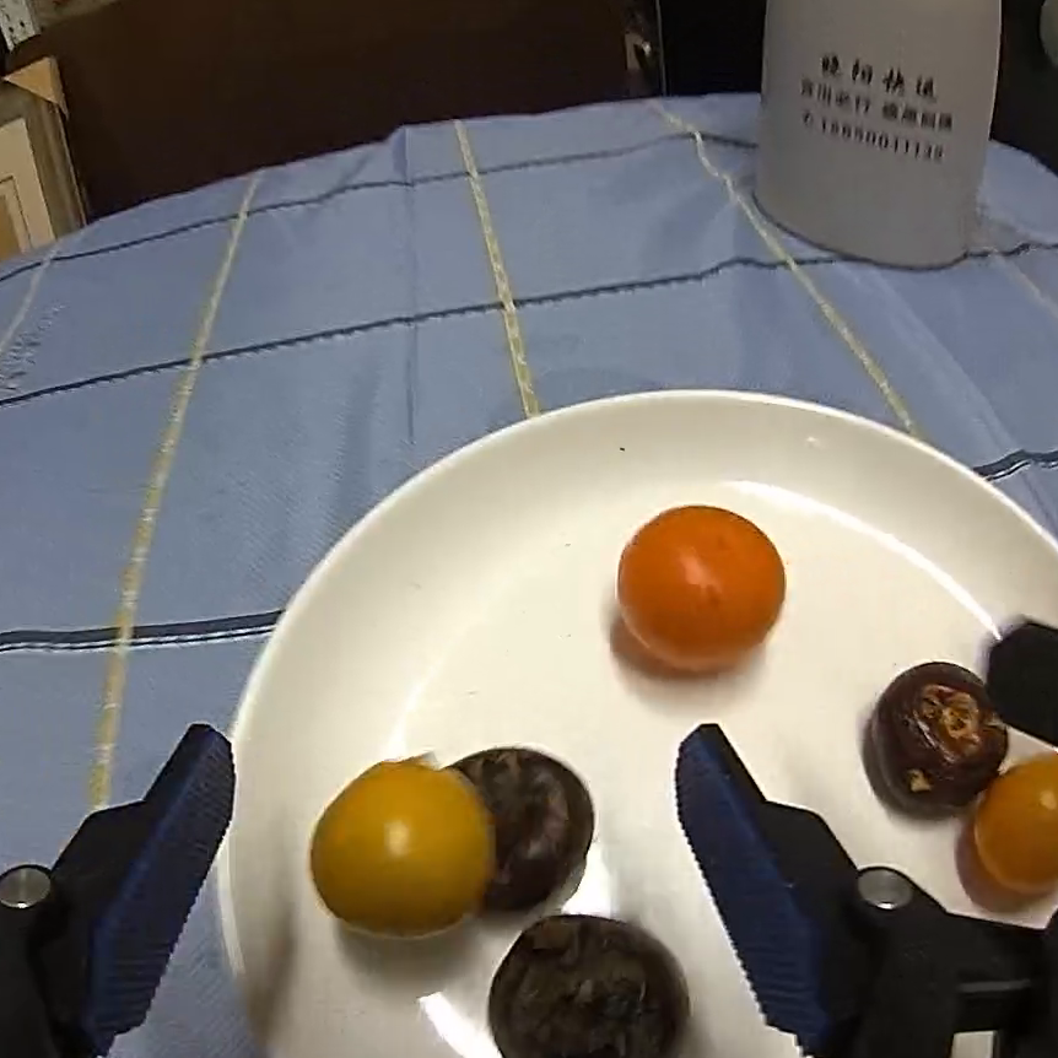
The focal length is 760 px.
> A person faces the camera. To push the white jug at <881, 25> toward the orange at <697, 573>, which way should they slide it, their left or right?
right
> If the image is rotated 180 degrees, which side of the white jug at <881, 25> does the orange at <697, 573> end up on: right or left?
right
> In standard image coordinates, where y grows downward, which of the pale yellow fruit at <404, 851> or the white jug at <881, 25> has the larger y value?
the pale yellow fruit
> If the white jug at <881, 25> gets picked up only if it is not closer to the camera than the pale yellow fruit at <404, 851>, does the white jug at <881, 25> get picked up?
yes
> If y coordinates were measured upward from the bottom edge of the photo, which of the white jug at <881, 25> or the orange at <697, 573> would have the smaller y?
the orange
